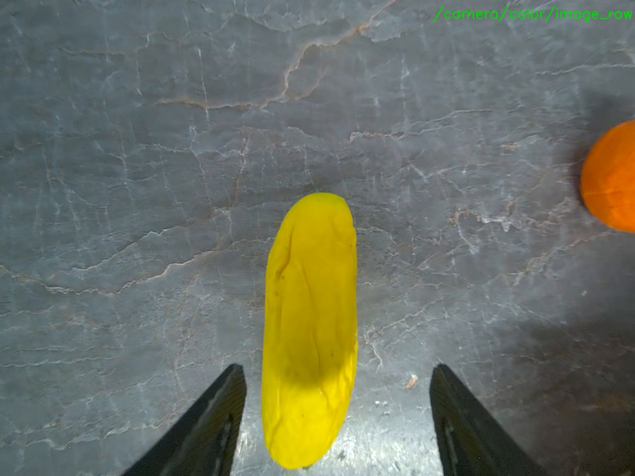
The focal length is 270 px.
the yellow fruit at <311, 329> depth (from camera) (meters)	0.117
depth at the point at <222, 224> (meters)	0.167
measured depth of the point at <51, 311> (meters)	0.170
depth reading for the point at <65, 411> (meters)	0.168
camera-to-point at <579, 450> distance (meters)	0.154
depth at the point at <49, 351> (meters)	0.169
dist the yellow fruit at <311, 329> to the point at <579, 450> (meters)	0.185
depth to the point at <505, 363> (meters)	0.158
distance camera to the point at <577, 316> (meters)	0.157
